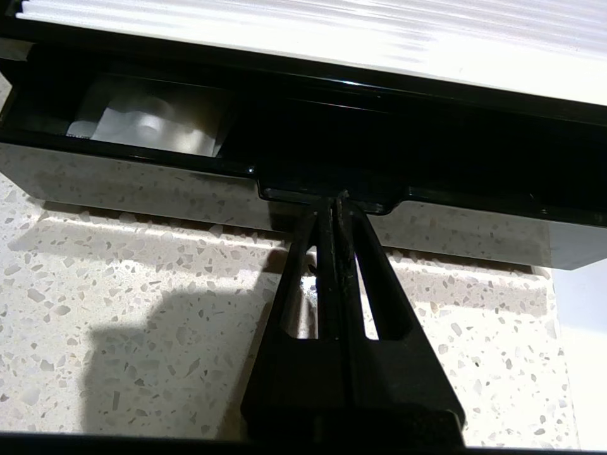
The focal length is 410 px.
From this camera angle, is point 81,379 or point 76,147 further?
point 81,379

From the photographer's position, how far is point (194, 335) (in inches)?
6.04

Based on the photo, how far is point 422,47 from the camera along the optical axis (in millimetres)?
128

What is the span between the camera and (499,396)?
0.16 meters

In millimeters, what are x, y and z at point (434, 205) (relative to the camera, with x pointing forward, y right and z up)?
(126, 40, 7)

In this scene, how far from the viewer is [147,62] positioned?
0.12 m

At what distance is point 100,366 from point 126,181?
0.225ft

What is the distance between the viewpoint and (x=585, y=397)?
307 millimetres

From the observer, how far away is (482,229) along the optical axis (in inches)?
5.51

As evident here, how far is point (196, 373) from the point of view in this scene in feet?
0.49

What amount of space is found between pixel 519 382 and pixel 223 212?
5.21 inches

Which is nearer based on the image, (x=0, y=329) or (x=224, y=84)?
(x=224, y=84)

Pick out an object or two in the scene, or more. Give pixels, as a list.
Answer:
- clear plastic-wrapped white packet [151, 123]

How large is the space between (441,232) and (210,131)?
9.3 cm

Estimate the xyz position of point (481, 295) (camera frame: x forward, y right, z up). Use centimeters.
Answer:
(17.2, 7.4, -2.9)

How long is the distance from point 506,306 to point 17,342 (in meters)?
0.19

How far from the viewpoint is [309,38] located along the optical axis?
4.91 inches

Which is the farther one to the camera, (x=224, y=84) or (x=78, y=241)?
(x=78, y=241)
